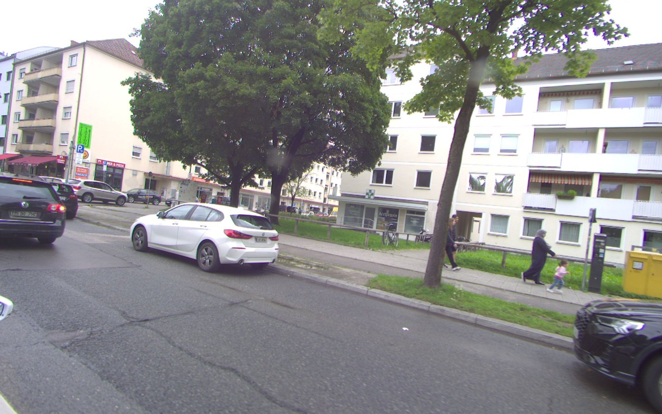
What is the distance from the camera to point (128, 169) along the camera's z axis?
3990cm

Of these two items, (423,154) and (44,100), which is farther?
(44,100)

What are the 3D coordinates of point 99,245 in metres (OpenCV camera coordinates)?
(-6.01, 0.73, 8.77)

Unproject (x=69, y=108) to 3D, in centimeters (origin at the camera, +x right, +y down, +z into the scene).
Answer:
(-2811, -1112, 3642)

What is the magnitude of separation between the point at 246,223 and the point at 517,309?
19.9 feet

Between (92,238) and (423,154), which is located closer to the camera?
(92,238)

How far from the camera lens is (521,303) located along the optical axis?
766 centimetres

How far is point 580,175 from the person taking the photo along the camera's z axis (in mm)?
24246

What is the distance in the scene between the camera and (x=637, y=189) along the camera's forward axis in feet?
74.7

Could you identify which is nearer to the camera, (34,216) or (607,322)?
(607,322)

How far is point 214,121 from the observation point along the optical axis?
16.3 meters

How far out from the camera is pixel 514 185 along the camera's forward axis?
25.3m

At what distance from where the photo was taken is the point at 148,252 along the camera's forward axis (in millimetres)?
8787

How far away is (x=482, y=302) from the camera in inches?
282

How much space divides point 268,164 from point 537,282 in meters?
13.2

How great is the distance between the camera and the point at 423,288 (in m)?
7.50

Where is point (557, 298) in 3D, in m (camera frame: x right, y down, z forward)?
(5.61, 1.99, 8.49)

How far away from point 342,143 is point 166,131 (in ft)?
33.0

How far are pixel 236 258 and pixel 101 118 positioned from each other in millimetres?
39113

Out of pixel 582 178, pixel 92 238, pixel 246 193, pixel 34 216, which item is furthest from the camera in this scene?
pixel 246 193

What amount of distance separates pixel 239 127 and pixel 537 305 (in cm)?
1350

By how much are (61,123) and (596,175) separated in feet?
164

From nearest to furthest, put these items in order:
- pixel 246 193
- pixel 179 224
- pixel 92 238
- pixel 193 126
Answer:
pixel 179 224 < pixel 92 238 < pixel 193 126 < pixel 246 193
